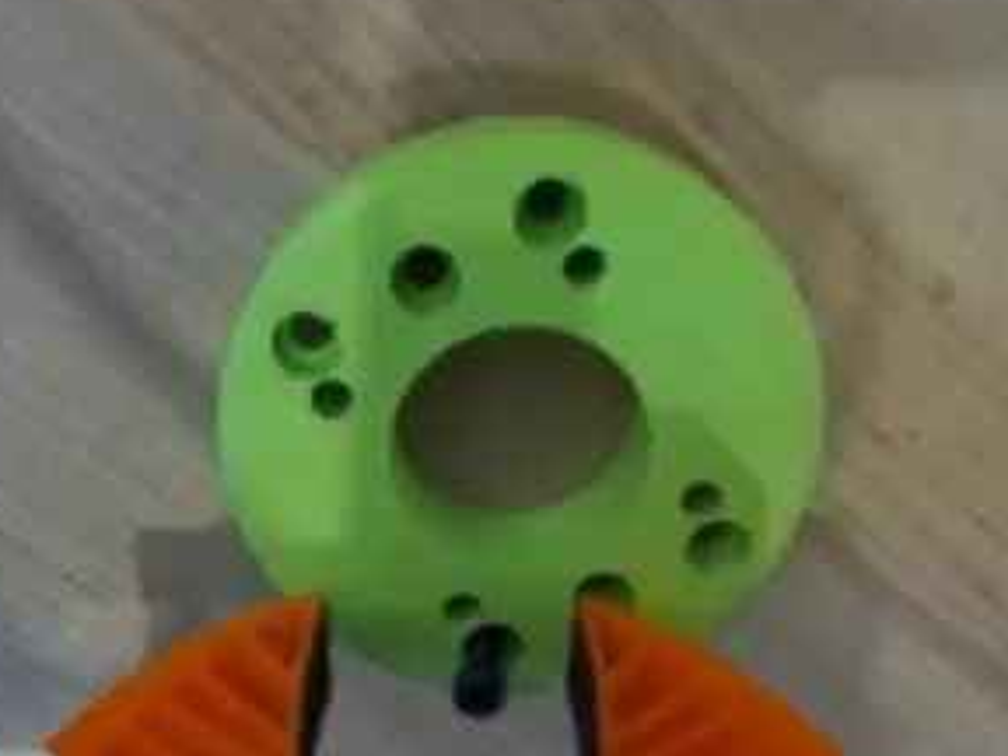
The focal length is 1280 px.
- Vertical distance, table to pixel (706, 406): 20mm
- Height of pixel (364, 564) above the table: 20mm
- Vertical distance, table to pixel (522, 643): 20mm
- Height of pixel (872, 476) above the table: 0mm
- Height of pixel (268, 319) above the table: 20mm
